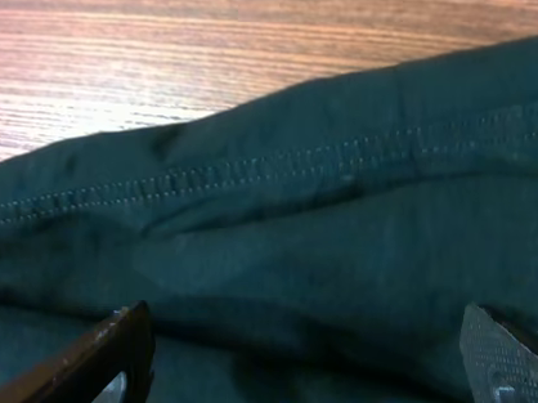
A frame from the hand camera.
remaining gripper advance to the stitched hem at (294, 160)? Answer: 6.7cm
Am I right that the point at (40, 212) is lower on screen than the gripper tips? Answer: no
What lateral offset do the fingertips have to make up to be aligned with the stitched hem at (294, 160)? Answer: 0.8cm left
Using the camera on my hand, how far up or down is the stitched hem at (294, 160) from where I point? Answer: 1.2cm up
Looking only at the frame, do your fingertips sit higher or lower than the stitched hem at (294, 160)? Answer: lower
